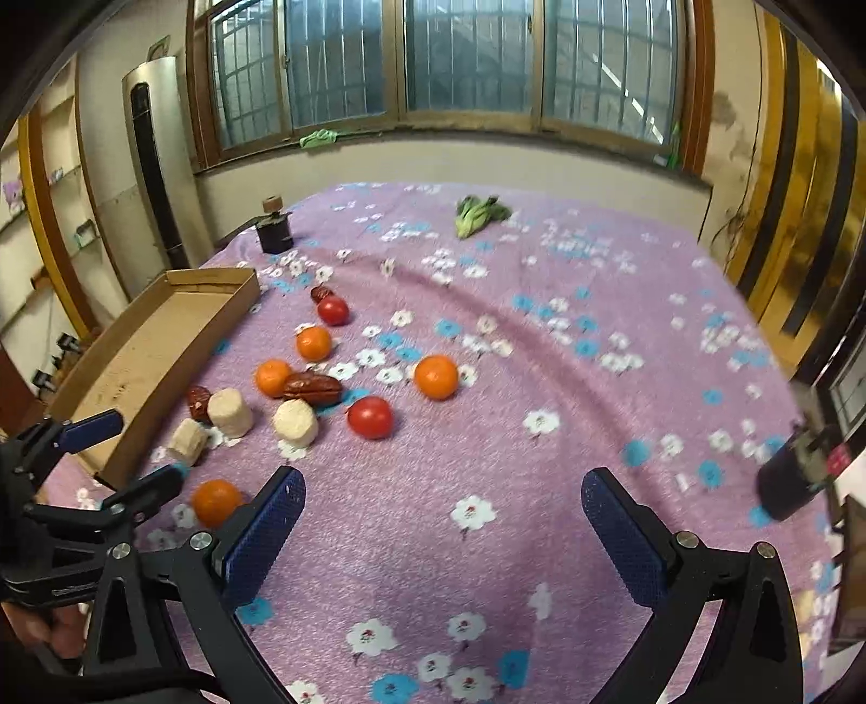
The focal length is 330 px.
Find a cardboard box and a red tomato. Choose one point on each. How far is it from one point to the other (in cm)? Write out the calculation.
Cardboard box: at (182, 309), depth: about 35.4 cm
Red tomato: at (371, 419), depth: about 21.6 cm
Gap across the image: about 33.7 cm
Depth gap = 35.4 - 21.6 = 13.8 cm
Total distance = sqrt(gap across the image^2 + depth gap^2) = sqrt(33.7^2 + 13.8^2) = 36.4 cm
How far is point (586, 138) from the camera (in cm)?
102.3
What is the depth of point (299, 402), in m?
0.222
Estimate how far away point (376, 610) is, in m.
0.144
